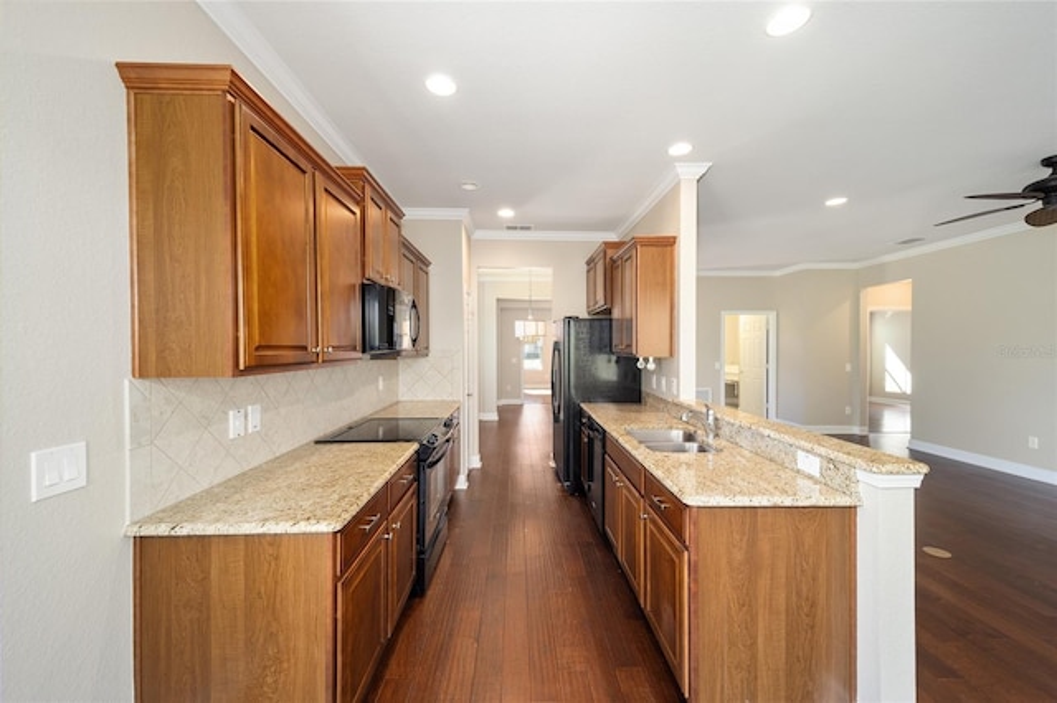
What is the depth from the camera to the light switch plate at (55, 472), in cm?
107.7
